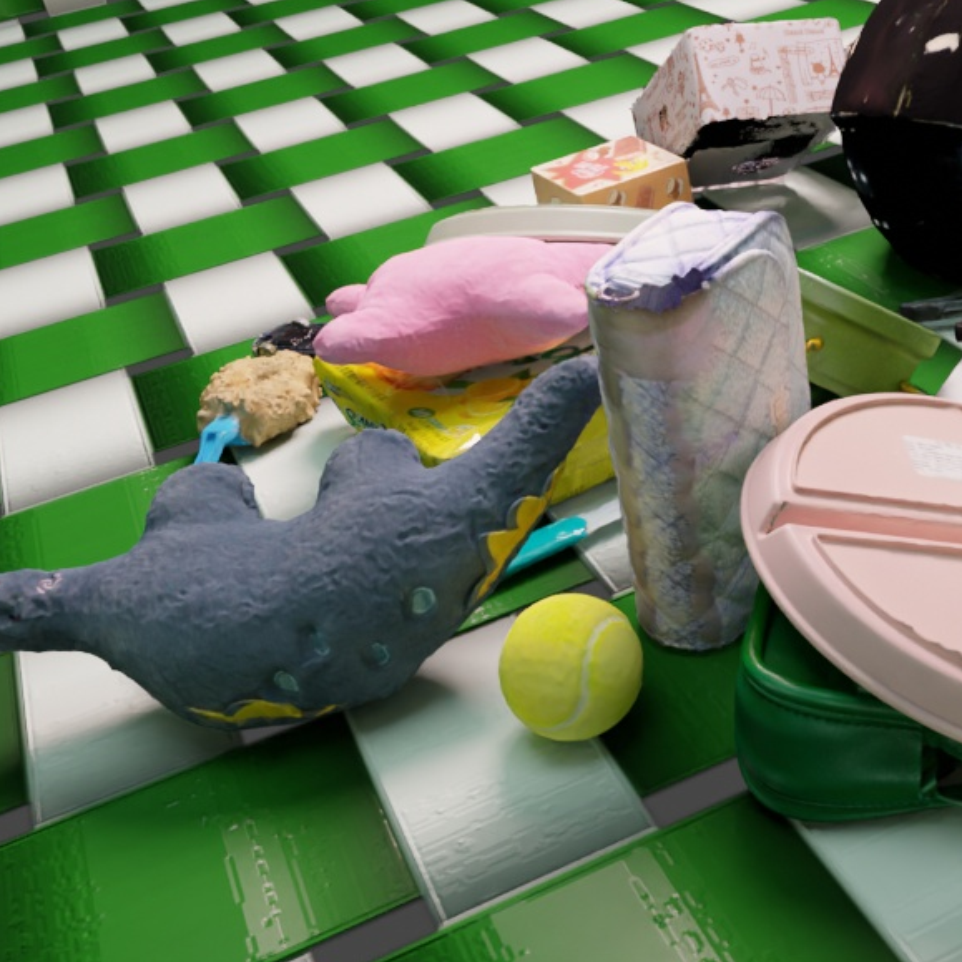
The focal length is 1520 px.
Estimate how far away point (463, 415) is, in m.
0.906
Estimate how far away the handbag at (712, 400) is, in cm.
74.0
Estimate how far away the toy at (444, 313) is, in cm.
90.3
